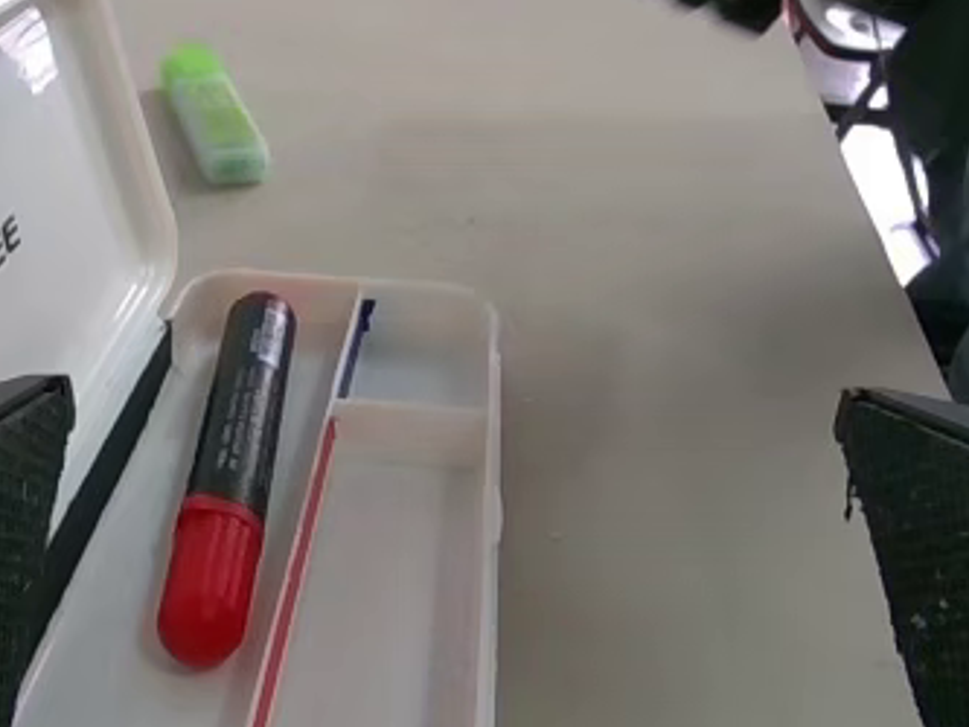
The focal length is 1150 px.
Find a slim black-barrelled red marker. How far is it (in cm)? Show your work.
Location: (228, 481)
Endpoints: (190, 474), (267, 487)
Apparent size = √((267 − 190)² + (487 − 474)²) = 78 px
True size ≈ 1.6 cm
Depth = focal length × true size ÷ apparent size = 1150 × 1.6 ÷ 78 = 23.6 cm
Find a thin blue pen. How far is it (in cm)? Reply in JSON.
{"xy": [359, 338], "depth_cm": 30.5}
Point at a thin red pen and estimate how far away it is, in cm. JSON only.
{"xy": [277, 664], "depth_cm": 21.2}
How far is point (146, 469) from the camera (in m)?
0.260
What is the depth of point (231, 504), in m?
0.234
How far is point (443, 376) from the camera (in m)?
0.299
